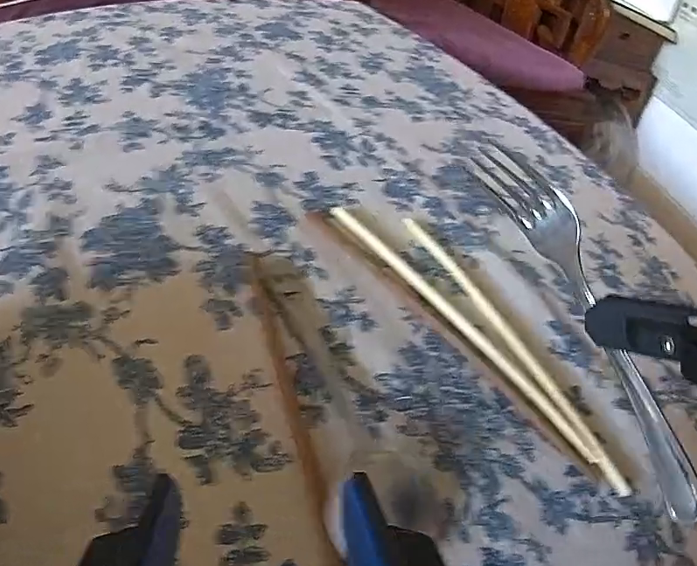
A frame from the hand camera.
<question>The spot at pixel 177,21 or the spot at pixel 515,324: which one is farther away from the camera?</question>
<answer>the spot at pixel 177,21</answer>
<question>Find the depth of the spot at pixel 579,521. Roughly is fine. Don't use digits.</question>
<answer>twenty centimetres</answer>
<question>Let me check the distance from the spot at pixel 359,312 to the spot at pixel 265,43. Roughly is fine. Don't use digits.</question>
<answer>thirty-seven centimetres</answer>
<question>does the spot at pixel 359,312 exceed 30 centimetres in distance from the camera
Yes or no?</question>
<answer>no</answer>
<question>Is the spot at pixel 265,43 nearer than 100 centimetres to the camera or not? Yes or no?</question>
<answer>yes</answer>
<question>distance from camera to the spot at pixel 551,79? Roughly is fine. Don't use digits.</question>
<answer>one hundred seven centimetres</answer>
